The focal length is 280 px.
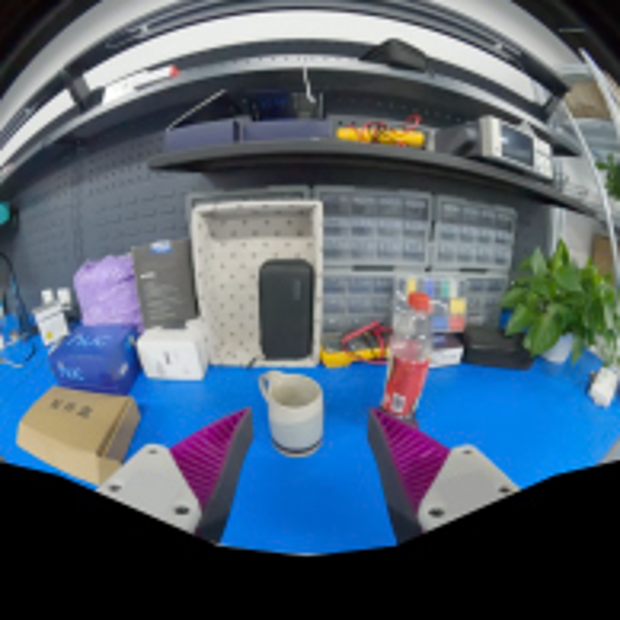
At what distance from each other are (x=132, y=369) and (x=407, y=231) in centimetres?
70.1

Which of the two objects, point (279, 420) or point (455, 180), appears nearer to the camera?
point (279, 420)

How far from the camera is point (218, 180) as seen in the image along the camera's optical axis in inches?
27.11

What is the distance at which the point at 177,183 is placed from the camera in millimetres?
681

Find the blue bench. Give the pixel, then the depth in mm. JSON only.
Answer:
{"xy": [317, 474], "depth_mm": 349}

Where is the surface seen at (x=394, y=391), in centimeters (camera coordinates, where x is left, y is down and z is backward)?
(-12.1, 11.7, -37.5)

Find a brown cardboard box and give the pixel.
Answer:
[81, 429]

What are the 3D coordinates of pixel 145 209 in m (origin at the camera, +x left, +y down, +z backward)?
(0.502, -0.303, -0.702)

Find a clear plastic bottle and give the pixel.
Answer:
[410, 359]

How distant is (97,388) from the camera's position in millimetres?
432

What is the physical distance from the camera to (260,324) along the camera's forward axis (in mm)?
576

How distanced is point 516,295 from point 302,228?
0.555m

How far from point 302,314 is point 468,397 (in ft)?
1.266

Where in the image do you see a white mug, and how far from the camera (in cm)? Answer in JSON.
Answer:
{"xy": [292, 413], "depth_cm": 34.5}

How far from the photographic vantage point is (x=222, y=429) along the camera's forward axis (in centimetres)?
12.1

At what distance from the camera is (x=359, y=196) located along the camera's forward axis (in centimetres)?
56.4

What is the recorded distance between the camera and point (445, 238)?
603mm

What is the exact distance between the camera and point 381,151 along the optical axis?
0.404 meters

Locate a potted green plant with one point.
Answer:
[570,298]

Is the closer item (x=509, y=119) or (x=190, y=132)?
(x=190, y=132)

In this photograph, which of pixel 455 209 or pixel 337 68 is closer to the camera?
pixel 337 68

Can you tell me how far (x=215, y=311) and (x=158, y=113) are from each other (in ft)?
2.096
